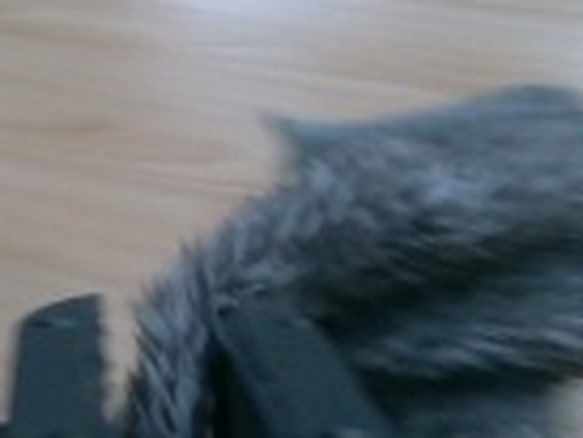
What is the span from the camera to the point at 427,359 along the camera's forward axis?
136 millimetres

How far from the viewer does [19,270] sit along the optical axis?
9.45 inches

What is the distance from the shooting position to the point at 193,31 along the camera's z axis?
0.341m

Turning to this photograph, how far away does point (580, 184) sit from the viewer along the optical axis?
0.140 m

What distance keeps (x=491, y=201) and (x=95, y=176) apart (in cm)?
16.7

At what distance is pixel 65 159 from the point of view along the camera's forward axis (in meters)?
0.279

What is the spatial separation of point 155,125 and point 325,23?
0.271 ft

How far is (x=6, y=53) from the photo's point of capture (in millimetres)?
330

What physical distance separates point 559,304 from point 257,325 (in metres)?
0.060

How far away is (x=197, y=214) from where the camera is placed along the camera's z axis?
0.259 m

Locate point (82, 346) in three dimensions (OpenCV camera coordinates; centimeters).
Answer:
(-2.1, 1.3, 9.0)

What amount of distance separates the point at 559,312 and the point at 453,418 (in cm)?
2.1

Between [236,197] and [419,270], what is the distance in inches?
5.67

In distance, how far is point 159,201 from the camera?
0.264 metres

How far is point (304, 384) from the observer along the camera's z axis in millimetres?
83

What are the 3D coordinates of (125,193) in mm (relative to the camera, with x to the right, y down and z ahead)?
(-48, -8, 267)

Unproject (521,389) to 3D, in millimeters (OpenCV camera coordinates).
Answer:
(34, 26, 148)
